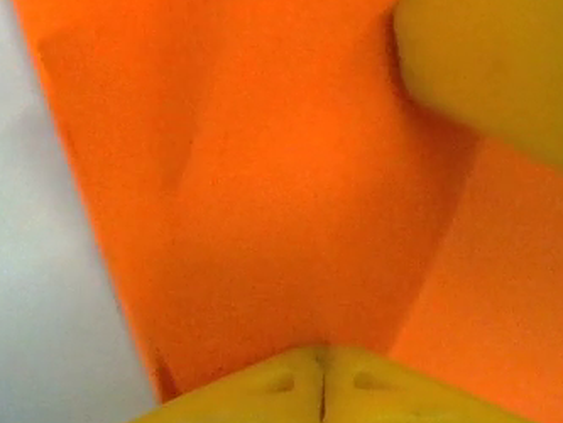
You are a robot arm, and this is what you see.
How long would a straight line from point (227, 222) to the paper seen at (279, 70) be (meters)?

0.02

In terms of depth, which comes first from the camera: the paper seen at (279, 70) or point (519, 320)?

paper seen at (279, 70)

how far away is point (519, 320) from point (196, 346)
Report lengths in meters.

0.05

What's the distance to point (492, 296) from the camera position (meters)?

0.11

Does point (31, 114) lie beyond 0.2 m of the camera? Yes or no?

no

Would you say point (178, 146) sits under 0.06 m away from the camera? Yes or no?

no

